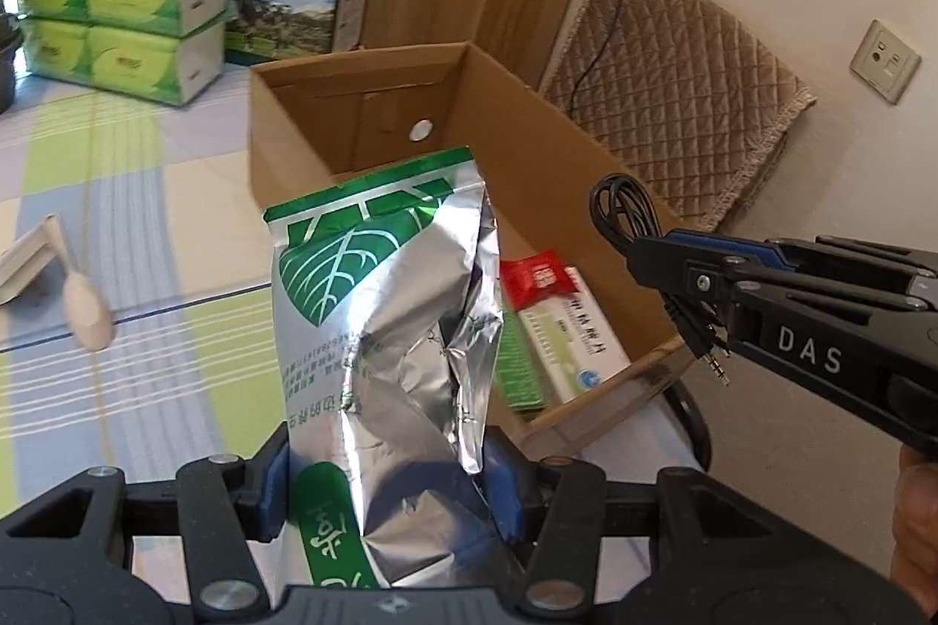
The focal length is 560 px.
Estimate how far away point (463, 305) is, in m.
0.15
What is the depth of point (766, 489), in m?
0.77
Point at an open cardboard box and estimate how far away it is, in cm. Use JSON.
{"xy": [561, 141], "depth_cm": 42.2}
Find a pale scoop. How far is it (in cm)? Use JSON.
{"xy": [84, 312], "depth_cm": 35.8}
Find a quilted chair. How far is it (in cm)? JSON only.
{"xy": [681, 103], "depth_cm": 71.1}
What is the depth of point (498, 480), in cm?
11.7
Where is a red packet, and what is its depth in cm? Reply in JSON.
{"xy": [543, 278], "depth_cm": 40.8}
